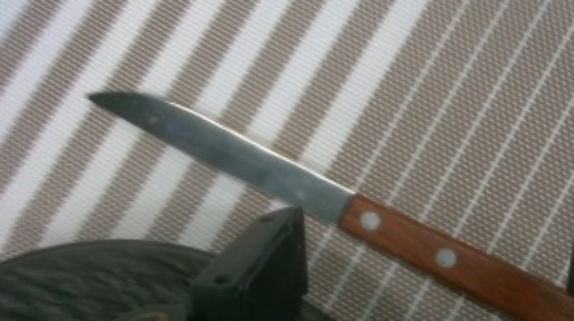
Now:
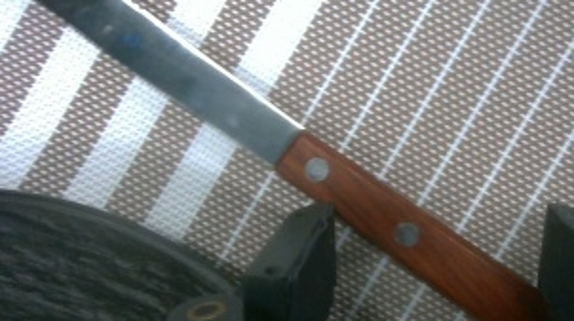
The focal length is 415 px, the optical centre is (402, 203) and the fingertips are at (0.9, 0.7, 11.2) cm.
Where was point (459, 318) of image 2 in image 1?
[493, 319]
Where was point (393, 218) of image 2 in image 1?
[433, 247]
